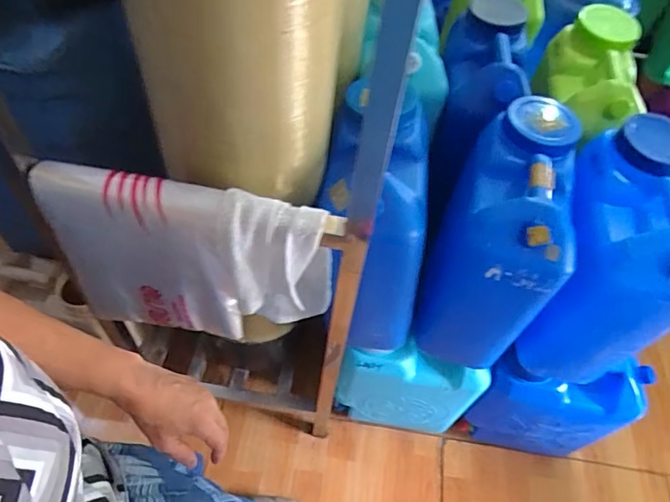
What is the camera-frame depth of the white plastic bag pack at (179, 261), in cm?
66.8
